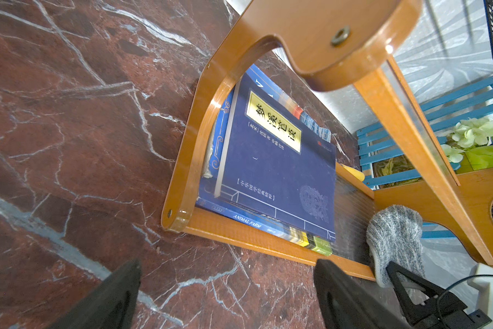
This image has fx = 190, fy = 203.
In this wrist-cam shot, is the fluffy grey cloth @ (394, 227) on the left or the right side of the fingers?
Right.
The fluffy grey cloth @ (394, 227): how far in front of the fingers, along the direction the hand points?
Roughly 0.194 m.
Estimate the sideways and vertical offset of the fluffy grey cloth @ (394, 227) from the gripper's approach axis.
Right 0.310 m, down 0.162 m.
